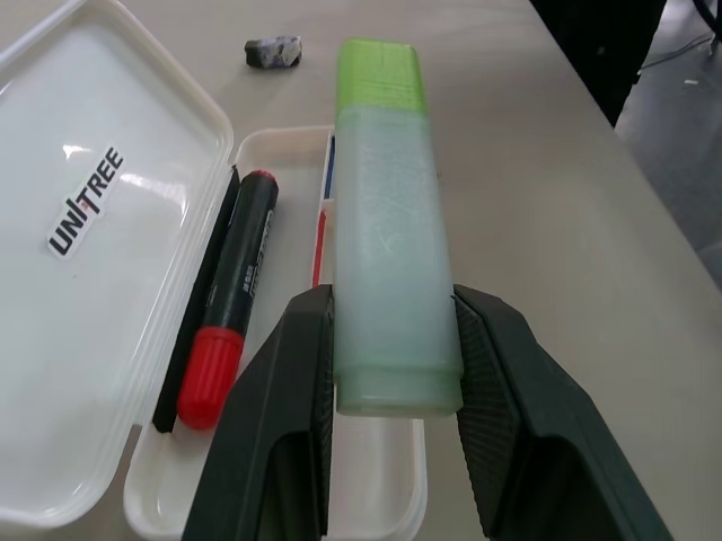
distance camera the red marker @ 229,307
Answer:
17.5 centimetres
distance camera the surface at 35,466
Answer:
11.5 centimetres
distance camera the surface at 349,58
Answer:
14.4 centimetres
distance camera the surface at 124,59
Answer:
19.0 centimetres
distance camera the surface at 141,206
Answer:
17.1 centimetres
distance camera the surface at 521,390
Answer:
6.4 centimetres
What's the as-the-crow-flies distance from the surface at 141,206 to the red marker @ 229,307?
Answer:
5.1 centimetres
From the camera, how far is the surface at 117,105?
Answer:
17.8 centimetres
